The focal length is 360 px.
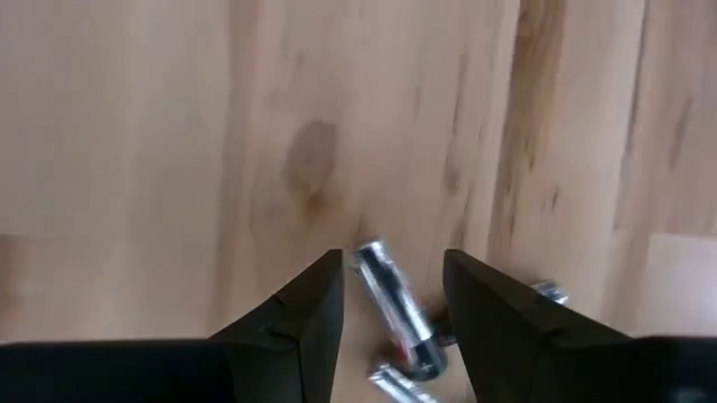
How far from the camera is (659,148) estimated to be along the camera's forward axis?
0.423ft

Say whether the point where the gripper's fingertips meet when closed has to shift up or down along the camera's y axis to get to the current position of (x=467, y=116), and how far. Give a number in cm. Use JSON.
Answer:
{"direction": "up", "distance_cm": 4.9}

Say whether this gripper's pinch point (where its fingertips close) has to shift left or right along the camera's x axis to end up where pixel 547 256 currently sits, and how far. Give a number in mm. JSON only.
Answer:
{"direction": "right", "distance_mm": 55}

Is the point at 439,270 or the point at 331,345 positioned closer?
the point at 331,345

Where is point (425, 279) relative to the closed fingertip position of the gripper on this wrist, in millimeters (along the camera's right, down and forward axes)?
(11, 9, 20)

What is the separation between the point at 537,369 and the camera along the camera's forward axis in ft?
0.196

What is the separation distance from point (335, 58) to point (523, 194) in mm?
82

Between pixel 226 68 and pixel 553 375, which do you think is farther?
pixel 226 68

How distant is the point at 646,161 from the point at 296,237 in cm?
12.8

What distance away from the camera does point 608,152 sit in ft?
0.423

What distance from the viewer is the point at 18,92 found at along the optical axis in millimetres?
124

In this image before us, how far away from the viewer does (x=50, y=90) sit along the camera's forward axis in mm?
124

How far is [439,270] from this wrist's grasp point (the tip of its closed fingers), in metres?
0.026

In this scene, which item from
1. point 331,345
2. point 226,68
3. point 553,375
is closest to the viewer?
point 553,375

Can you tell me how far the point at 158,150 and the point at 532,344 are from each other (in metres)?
0.127

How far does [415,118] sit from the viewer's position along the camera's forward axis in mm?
127

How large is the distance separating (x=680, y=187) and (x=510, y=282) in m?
0.098

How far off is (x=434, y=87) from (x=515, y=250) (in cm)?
6.5

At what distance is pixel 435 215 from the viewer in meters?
0.129

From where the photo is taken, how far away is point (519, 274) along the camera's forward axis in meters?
0.130

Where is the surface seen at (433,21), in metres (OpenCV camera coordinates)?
(0.024, -0.063, 0.126)

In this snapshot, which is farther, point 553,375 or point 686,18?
point 686,18

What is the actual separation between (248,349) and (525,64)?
13.0 centimetres

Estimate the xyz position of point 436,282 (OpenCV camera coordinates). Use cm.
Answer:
(2.5, 2.9, 12.9)

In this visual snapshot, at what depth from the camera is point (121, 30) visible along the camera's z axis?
12.4 cm

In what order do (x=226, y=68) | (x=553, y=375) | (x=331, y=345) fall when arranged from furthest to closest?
(x=226, y=68) → (x=331, y=345) → (x=553, y=375)

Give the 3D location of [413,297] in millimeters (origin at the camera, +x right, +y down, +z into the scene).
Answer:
(17, 33, 127)
